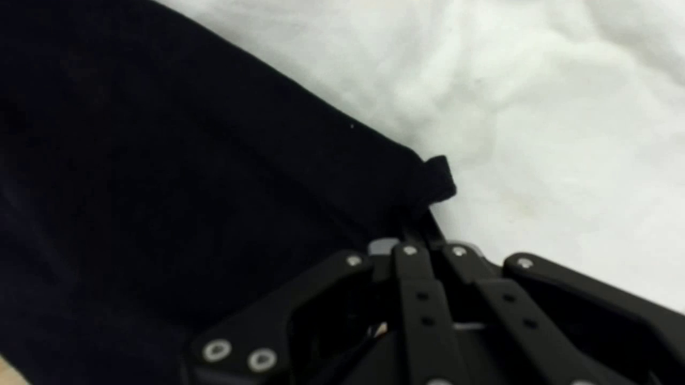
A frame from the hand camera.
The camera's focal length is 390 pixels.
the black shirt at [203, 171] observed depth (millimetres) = 194
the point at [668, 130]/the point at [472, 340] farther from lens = point at [668, 130]
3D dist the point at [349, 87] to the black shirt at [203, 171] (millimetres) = 83
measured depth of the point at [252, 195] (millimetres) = 196
